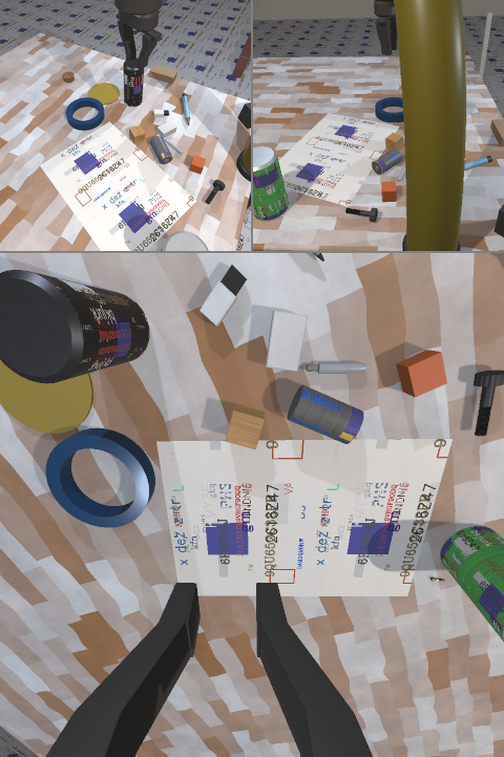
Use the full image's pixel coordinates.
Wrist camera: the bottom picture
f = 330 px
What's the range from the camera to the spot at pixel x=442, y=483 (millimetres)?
355 millimetres
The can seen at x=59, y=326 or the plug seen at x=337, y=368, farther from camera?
the plug
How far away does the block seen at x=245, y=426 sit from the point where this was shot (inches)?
11.7 inches
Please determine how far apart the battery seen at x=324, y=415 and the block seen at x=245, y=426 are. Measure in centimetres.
7.1 centimetres
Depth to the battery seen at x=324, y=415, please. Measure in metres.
0.289 metres
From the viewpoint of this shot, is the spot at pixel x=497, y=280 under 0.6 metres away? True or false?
true
